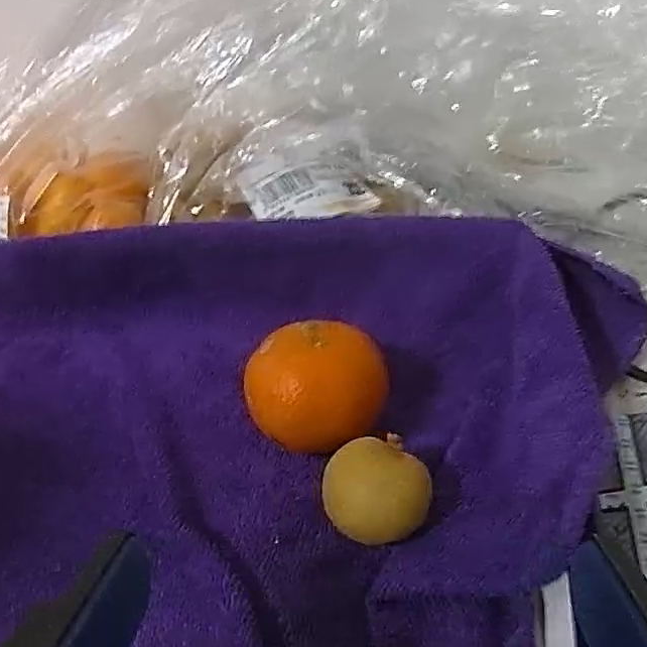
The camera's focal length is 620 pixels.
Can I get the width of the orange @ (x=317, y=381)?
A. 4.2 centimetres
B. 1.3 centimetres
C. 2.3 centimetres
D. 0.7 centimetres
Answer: A. 4.2 centimetres
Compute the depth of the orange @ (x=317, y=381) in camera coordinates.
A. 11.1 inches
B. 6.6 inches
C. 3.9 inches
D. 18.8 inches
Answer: B. 6.6 inches
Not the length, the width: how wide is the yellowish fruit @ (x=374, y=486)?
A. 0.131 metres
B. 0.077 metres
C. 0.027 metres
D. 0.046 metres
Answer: C. 0.027 metres
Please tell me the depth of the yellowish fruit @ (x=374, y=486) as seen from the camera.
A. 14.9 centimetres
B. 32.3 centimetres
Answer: A. 14.9 centimetres
